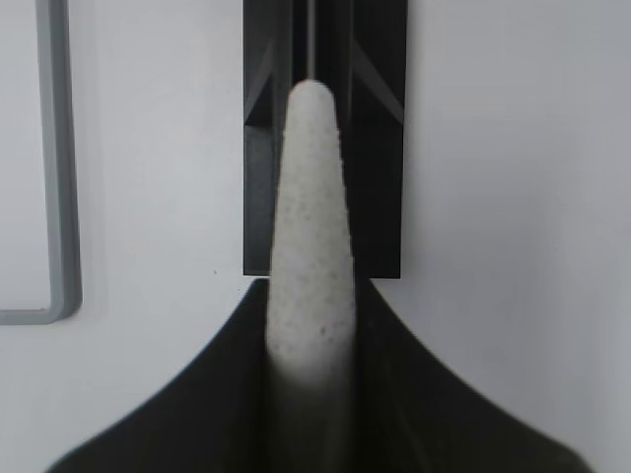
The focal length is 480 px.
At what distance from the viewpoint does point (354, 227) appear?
24.0 cm

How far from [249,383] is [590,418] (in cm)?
23.9

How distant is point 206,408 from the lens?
0.069m

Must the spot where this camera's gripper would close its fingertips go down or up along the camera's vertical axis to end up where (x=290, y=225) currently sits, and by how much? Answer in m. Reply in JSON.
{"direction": "up", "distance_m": 0.024}

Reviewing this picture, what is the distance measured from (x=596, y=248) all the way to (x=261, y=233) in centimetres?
16.6

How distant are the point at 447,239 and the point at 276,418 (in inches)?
6.86

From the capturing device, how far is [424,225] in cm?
24.3

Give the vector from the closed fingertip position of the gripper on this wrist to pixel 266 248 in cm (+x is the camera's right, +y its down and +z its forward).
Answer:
(-2.4, -1.0, 12.1)

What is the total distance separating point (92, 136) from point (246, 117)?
0.085 m

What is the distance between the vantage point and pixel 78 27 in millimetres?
239

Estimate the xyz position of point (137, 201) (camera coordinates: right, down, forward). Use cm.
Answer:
(-9.1, -0.9, 24.5)

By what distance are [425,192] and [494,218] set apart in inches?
1.44

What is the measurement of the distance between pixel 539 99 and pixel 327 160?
17.3 cm

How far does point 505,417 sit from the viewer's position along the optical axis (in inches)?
2.62

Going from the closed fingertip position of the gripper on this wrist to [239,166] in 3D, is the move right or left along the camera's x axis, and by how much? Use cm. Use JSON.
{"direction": "left", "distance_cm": 3.8}

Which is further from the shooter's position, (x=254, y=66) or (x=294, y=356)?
(x=254, y=66)

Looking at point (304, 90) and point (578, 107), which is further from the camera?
point (578, 107)

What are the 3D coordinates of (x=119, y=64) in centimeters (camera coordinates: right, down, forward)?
(-9.7, -7.6, 24.0)

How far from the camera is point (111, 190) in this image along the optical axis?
0.245m

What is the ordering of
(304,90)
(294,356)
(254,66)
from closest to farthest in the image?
(294,356) < (304,90) < (254,66)

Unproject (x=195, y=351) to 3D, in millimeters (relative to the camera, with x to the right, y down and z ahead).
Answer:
(-63, 69, 252)

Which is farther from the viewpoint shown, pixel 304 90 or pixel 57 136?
pixel 57 136

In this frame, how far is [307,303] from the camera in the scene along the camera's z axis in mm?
94

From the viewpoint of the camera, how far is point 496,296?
245 mm

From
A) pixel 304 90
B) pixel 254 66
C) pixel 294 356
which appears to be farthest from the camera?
pixel 254 66

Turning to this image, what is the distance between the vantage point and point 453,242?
0.799 feet

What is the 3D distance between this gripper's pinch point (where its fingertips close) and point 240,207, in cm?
13.3
